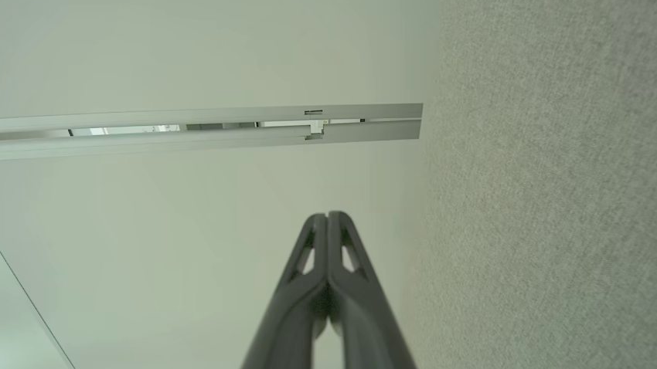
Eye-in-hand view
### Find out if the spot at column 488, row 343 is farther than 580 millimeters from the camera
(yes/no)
no

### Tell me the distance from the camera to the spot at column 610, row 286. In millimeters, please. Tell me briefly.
170 millimeters from the camera.

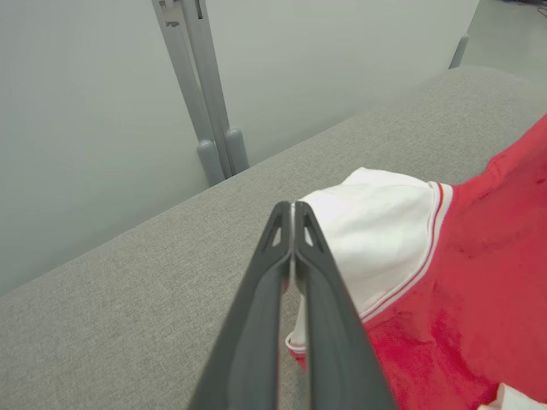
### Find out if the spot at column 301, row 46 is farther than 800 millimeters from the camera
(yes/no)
no

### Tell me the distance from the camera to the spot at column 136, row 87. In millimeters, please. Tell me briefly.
460 millimeters from the camera.

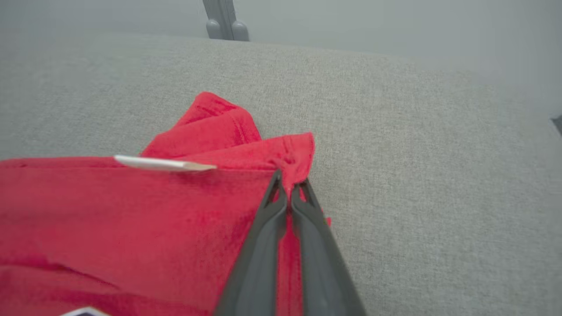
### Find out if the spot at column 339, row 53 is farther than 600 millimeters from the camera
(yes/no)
no

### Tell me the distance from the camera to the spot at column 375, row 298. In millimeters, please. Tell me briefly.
140 millimeters from the camera.

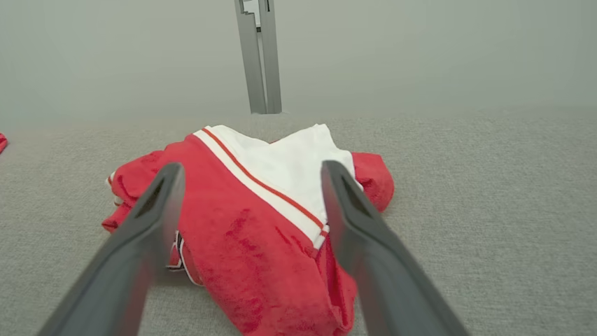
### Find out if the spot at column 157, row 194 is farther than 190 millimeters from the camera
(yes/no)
no

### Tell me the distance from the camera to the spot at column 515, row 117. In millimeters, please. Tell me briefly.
449 millimeters from the camera.

